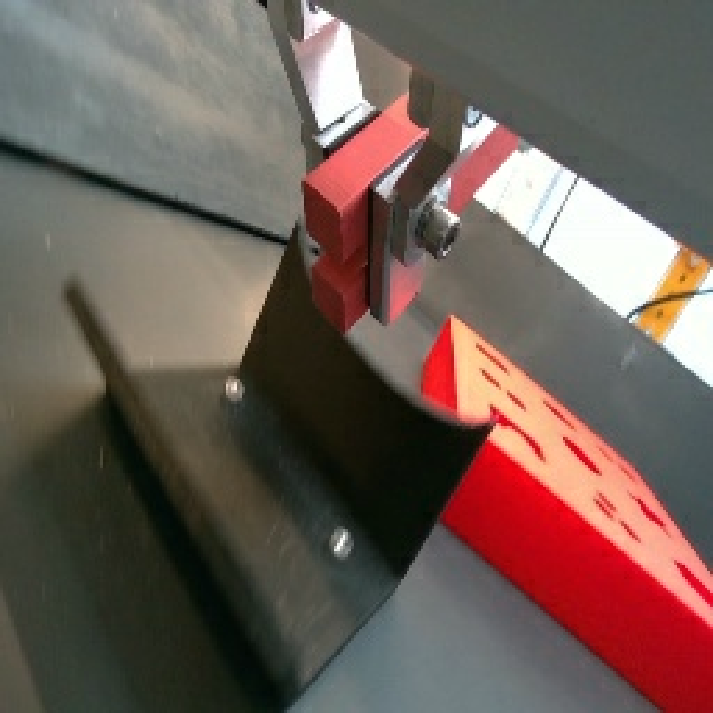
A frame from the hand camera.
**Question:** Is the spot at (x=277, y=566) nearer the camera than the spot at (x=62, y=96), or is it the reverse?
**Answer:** The spot at (x=277, y=566), I think.

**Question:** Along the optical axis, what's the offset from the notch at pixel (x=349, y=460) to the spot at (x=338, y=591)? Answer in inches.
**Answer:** About -1.5 inches.

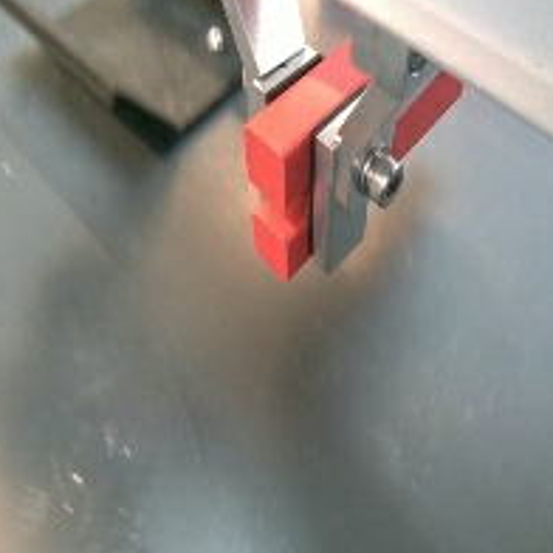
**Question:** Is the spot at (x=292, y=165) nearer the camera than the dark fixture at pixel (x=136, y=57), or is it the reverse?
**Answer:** The spot at (x=292, y=165), I think.

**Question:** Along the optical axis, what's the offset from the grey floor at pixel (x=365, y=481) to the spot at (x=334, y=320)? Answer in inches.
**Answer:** About 1.2 inches.

